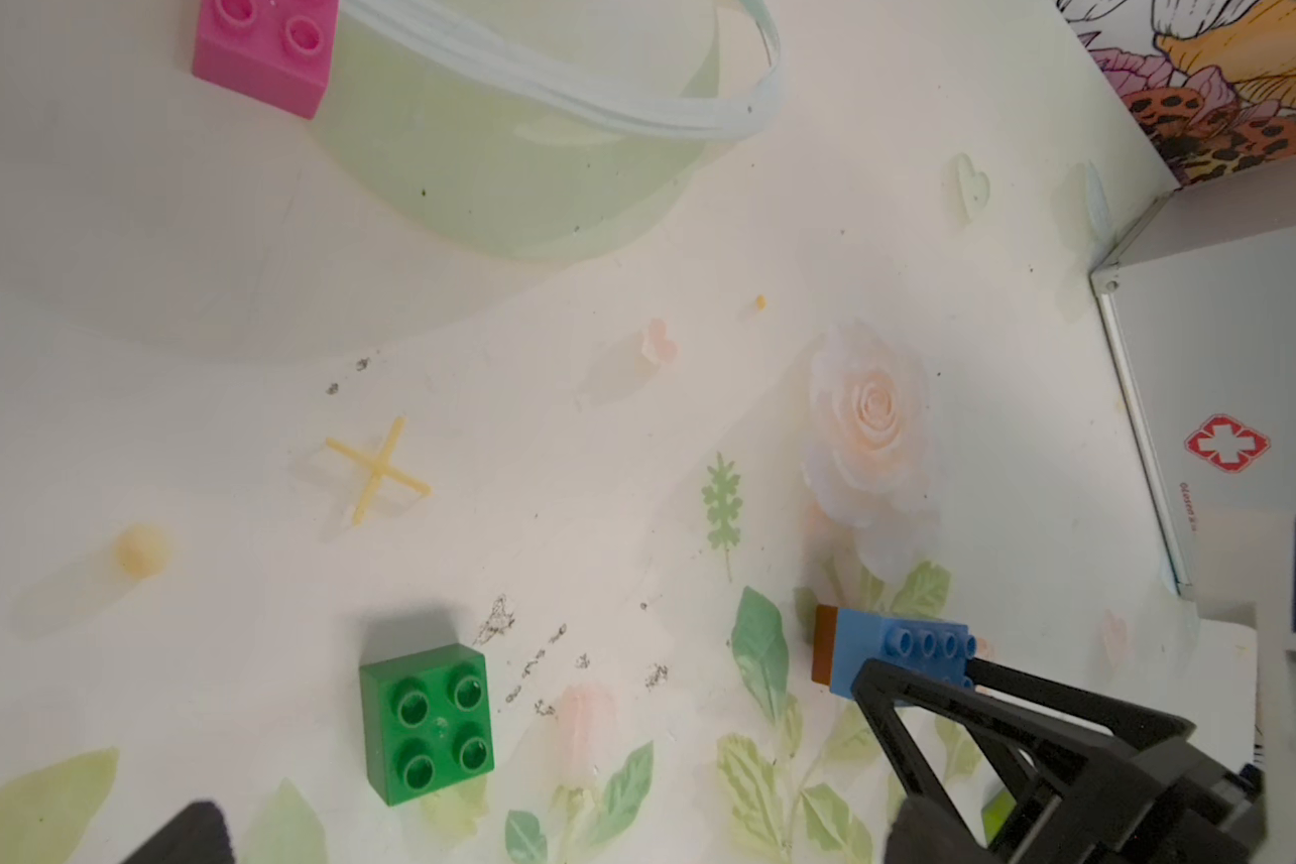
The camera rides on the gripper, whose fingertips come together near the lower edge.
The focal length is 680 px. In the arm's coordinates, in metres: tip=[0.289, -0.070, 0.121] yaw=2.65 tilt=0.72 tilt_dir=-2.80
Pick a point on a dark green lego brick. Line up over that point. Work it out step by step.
Dark green lego brick: at (428, 698)
Where the gripper would land: (367, 669)
Gap right in the image ≈ 0.014 m
Gap up in the image ≈ -0.006 m
Image right, in the arm's axes = (cos(yaw), sin(yaw)) = (cos(2.65), sin(2.65)) = (-0.882, 0.472)
Image up, in the arm's axes = (-sin(yaw), cos(yaw)) = (-0.472, -0.882)
Move = gap right × image right + gap up × image up = 0.014 × (-0.882, 0.472) + (-0.006) × (-0.472, -0.882) = (-0.010, 0.012) m
Goal = tip + move = (0.289, -0.070) + (-0.010, 0.012) = (0.279, -0.058) m
Distance to move = √((-0.010)² + 0.012²) = 0.016 m
Lined up to begin with (within 0.02 m)? 0.016 < 0.02, so yes
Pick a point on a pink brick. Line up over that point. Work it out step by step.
Pink brick: at (266, 21)
Where the gripper would land: (367, 669)
Gap right in the image ≈ -0.028 m
Gap up in the image ≈ 0.158 m
Image right, in the arm's axes = (cos(yaw), sin(yaw)) = (cos(2.65), sin(2.65)) = (-0.882, 0.472)
Image up, in the arm's axes = (-sin(yaw), cos(yaw)) = (-0.472, -0.882)
Move = gap right × image right + gap up × image up = -0.028 × (-0.882, 0.472) + 0.158 × (-0.472, -0.882) = (-0.050, -0.153) m
Goal = tip + move = (0.289, -0.070) + (-0.050, -0.153) = (0.239, -0.223) m
Distance to move = √((-0.050)² + (-0.153)²) = 0.161 m
Lined up to begin with (within 0.02 m)? 0.161 ≥ 0.02, so no
